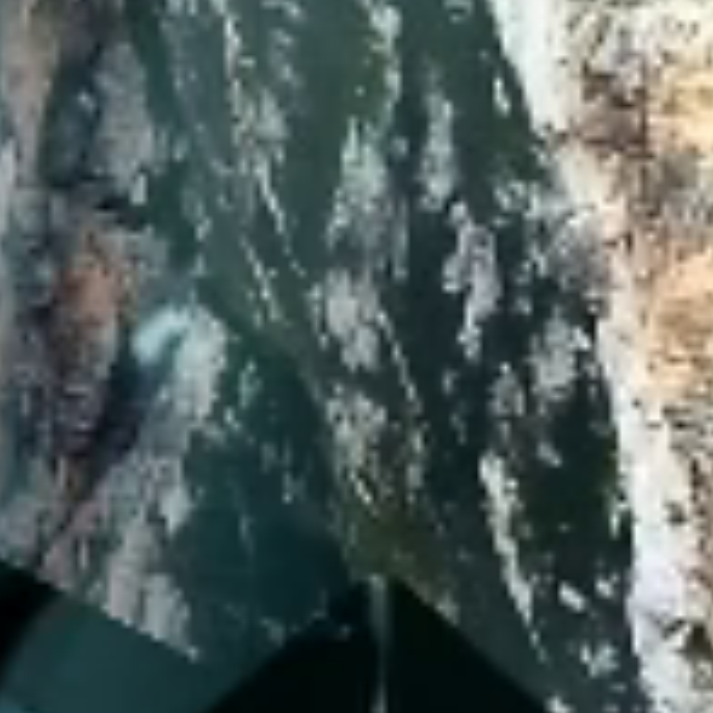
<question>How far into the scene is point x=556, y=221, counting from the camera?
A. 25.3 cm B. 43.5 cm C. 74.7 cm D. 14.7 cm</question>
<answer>B</answer>
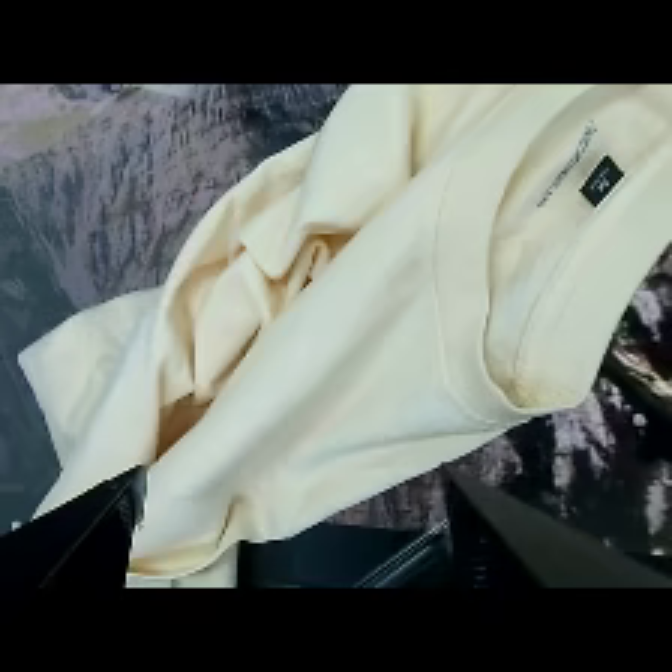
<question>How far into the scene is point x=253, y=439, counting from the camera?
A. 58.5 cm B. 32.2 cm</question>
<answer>B</answer>
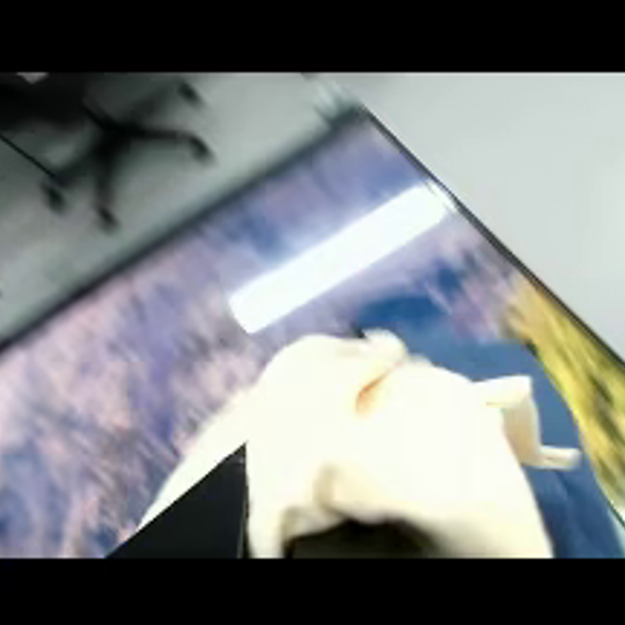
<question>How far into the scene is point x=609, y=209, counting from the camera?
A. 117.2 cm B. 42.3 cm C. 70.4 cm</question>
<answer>C</answer>
